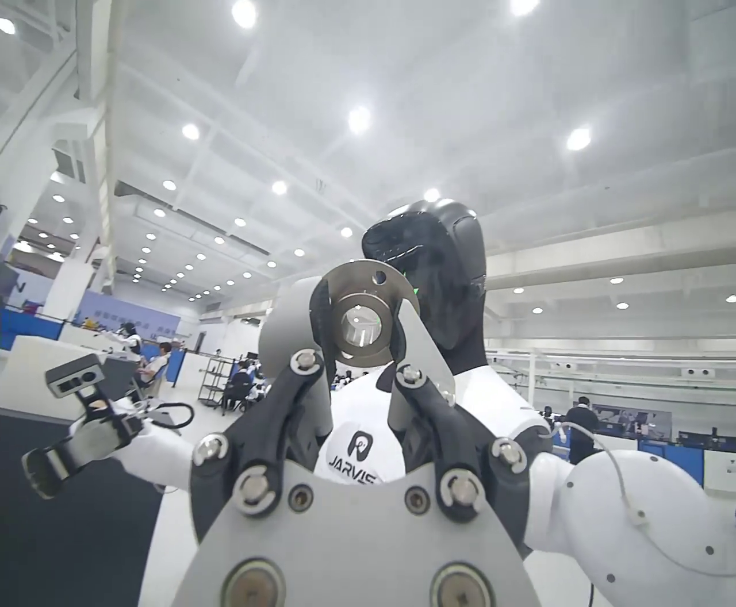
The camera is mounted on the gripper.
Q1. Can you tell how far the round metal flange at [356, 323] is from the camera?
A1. The round metal flange at [356, 323] sits about 0.5ft away.

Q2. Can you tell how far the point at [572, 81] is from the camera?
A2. The point at [572, 81] sits about 10.4ft away.

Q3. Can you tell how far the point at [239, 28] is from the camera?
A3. The point at [239, 28] sits about 10.9ft away.

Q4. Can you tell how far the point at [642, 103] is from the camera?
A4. The point at [642, 103] sits about 10.3ft away.

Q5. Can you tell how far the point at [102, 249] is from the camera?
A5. The point at [102, 249] sits about 21.6ft away.

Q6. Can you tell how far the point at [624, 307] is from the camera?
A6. The point at [624, 307] sits about 19.4ft away.

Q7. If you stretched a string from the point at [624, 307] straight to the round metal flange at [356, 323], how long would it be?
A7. Roughly 27.4ft.

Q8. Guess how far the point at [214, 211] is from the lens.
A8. That's 21.7ft.

